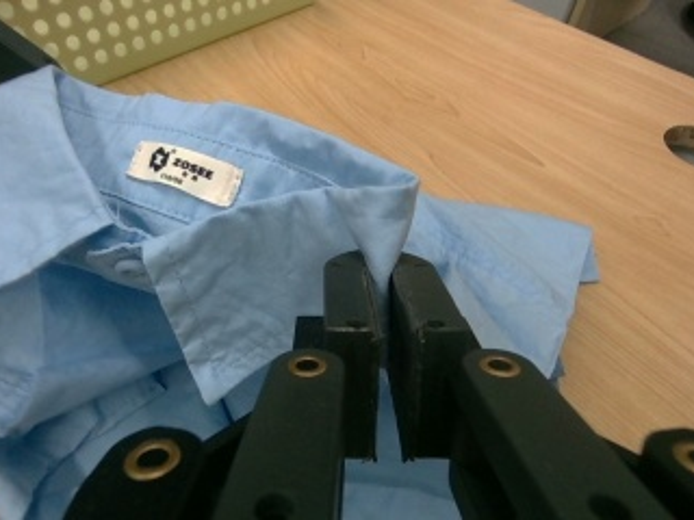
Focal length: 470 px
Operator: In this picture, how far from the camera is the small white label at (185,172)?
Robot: approximately 138 mm
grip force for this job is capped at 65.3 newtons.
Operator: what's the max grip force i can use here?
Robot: the grip force is capped at 65.3 newtons.
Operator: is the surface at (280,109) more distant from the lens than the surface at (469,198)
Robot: yes
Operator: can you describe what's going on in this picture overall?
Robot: a black two-jaw gripper is pinching the collar of a light blue shirt lying on a wood-grain table. the shirt has a white label inside the neck, and there's a yellowish-green piece with rows of pale dots at the top left. a dark round hole shows in the table at the right.
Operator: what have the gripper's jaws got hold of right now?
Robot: the jaws are pinching the collar of a light blue shirt.
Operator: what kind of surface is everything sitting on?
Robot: it's all on a light wood-grain tabletop.
